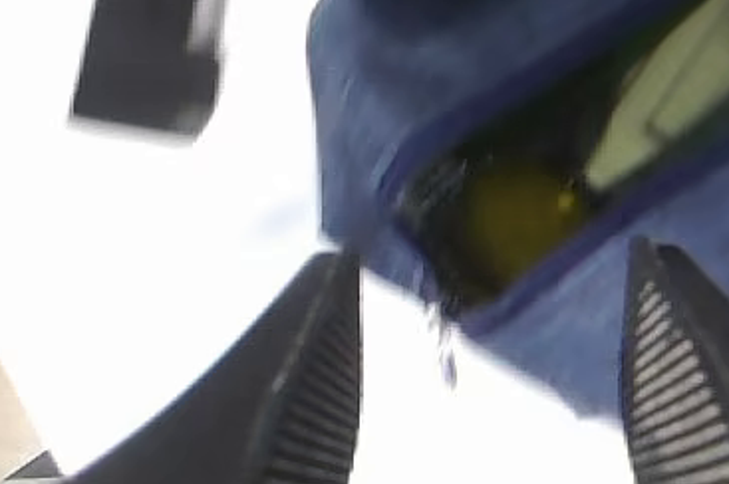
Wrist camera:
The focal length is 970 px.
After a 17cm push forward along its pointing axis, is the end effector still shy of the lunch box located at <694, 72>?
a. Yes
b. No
b.
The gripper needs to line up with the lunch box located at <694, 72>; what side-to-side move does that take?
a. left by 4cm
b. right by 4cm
b.
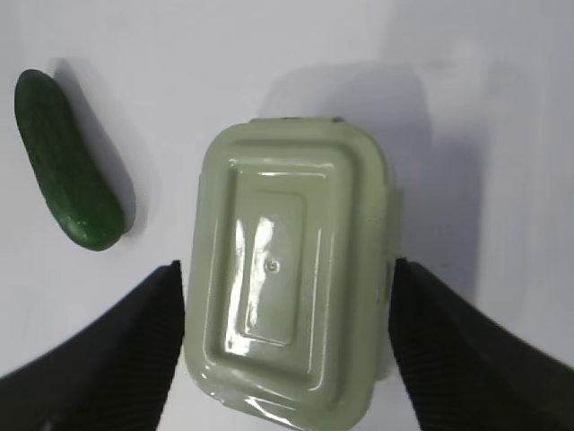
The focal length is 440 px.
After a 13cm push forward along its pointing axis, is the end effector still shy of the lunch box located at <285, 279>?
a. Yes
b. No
b.
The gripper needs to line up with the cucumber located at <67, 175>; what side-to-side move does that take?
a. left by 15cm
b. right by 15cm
a.
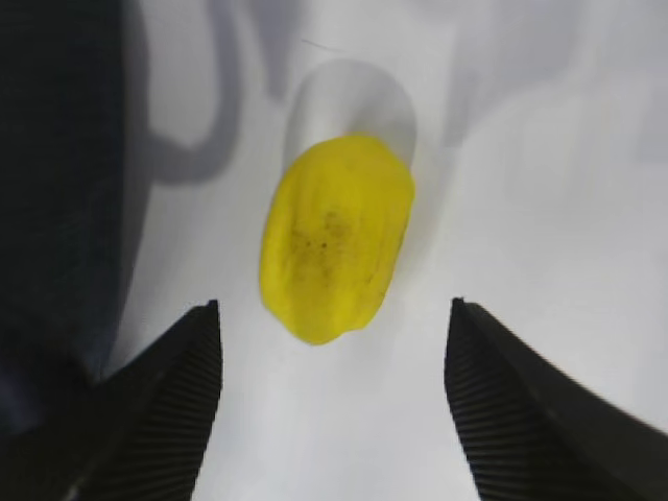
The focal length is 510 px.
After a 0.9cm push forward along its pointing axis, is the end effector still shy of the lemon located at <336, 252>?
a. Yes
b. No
a.
